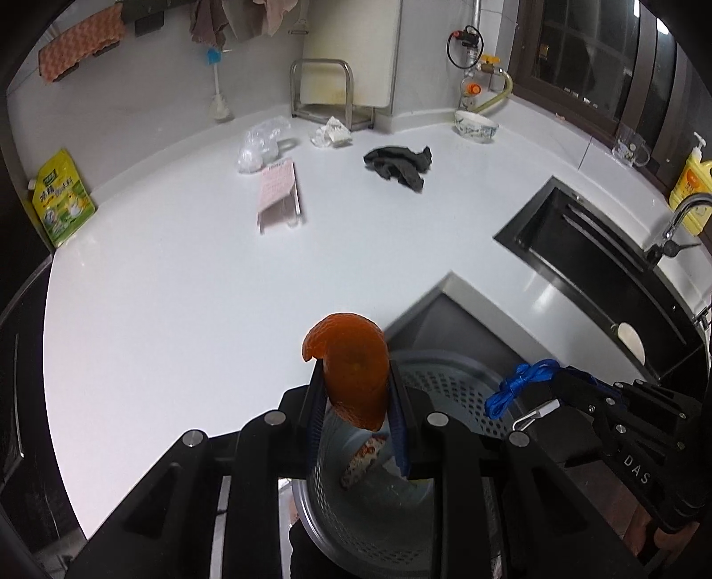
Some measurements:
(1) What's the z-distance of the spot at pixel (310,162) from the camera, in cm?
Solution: The spot at pixel (310,162) lies at roughly 40.6 centimeters from the camera.
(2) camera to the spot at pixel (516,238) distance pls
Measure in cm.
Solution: The image puts the spot at pixel (516,238) at a depth of 31.7 centimeters.
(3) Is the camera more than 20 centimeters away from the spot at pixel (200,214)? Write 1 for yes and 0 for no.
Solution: 1
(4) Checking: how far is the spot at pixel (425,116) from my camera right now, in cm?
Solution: In this image, the depth of the spot at pixel (425,116) is roughly 54.8 centimeters.
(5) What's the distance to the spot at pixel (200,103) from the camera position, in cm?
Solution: Relative to the camera, the spot at pixel (200,103) sits at a depth of 40.2 centimeters.
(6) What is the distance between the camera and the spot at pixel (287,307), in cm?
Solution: In this image, the depth of the spot at pixel (287,307) is roughly 23.5 centimeters.
